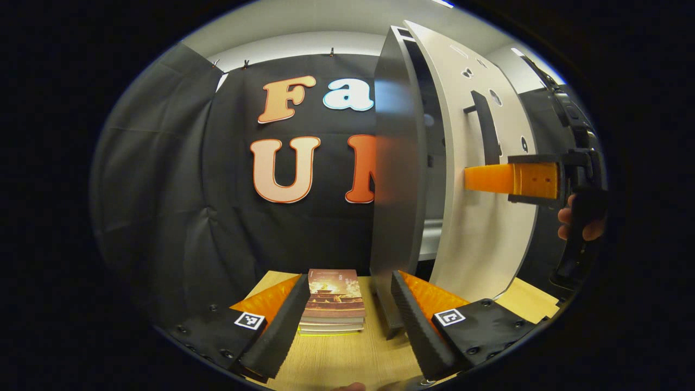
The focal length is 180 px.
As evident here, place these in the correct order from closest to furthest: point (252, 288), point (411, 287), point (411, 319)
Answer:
point (411, 319) → point (411, 287) → point (252, 288)

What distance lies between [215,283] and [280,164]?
74.6 centimetres

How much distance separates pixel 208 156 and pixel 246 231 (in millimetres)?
451

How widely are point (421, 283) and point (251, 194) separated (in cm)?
78.1

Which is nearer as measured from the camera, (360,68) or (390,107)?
(390,107)

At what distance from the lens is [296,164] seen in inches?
27.28

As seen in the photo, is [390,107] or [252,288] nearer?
[390,107]

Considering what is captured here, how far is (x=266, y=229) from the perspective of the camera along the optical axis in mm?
720

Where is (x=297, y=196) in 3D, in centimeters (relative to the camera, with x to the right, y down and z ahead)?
(-21.7, -0.8, 70.2)

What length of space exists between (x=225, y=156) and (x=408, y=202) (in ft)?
2.683

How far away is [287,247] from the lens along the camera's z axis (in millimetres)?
725

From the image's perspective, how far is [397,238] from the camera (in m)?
0.325

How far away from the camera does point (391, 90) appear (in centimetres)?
33.9

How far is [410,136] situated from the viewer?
0.856 ft

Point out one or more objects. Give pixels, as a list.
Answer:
- table (347,364)

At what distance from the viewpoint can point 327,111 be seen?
0.696 meters

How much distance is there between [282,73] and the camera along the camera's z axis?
25.77 inches

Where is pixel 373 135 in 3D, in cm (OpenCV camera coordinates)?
(9.6, -30.4, 70.0)
